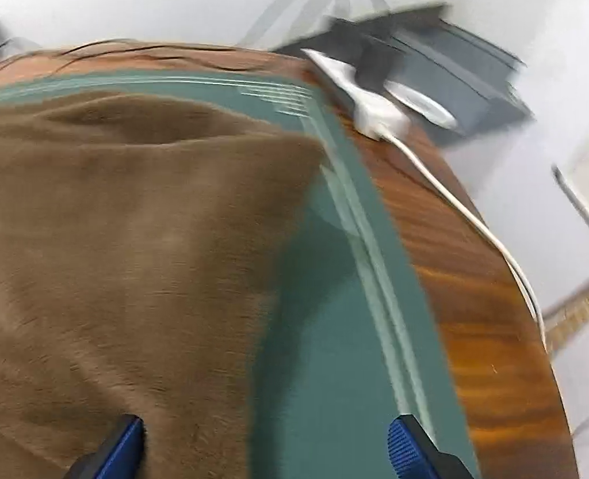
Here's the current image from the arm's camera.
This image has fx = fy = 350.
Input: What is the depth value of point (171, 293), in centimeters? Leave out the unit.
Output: 12.8
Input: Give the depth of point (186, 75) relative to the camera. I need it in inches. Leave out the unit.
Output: 15.7
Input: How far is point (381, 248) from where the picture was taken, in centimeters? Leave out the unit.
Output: 24.3
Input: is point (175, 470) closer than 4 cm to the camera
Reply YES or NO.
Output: NO
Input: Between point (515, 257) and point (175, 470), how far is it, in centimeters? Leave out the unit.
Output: 132.1
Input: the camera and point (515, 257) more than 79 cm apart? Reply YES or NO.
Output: YES
